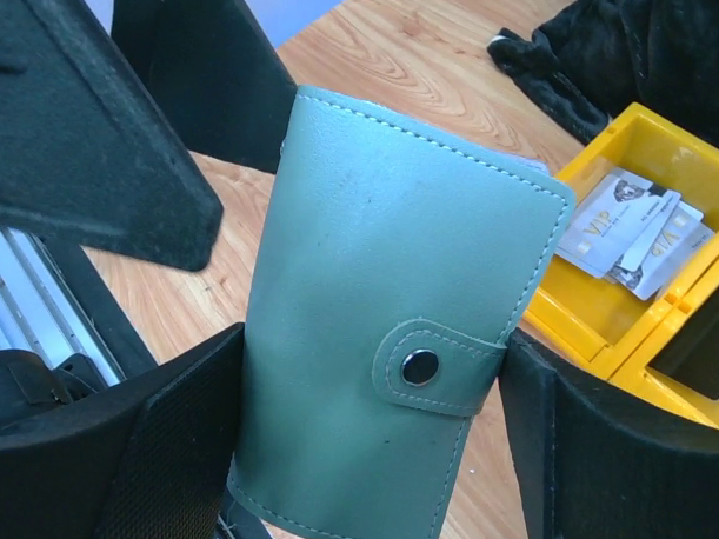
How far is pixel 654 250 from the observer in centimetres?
37.8

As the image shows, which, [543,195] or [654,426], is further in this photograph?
[543,195]

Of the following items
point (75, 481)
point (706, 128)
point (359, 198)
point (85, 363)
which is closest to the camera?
point (75, 481)

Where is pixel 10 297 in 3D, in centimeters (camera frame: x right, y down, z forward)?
(-34.4, 2.7, 52.1)

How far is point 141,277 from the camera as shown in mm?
499

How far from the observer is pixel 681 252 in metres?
0.374

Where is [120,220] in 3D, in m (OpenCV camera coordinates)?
(-0.037, -0.008, 0.082)

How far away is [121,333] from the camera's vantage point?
0.482 meters

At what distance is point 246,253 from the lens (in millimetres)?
486

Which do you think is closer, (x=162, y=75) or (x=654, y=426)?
(x=654, y=426)

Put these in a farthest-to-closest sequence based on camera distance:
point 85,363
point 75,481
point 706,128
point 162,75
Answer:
1. point 85,363
2. point 706,128
3. point 162,75
4. point 75,481

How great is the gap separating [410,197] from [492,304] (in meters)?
0.032

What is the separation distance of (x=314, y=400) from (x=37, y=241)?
0.561m

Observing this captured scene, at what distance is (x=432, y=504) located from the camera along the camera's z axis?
128 millimetres

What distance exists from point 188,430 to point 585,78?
474mm

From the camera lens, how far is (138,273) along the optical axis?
50.2 cm

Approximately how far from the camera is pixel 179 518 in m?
0.101

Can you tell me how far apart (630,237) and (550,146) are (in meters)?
0.129

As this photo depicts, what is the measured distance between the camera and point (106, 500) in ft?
0.251

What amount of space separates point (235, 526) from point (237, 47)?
347 mm

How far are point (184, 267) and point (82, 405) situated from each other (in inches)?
1.23

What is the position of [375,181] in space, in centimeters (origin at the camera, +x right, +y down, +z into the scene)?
(0.4, -1.9, 10.9)

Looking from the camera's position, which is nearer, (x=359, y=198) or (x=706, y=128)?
(x=359, y=198)
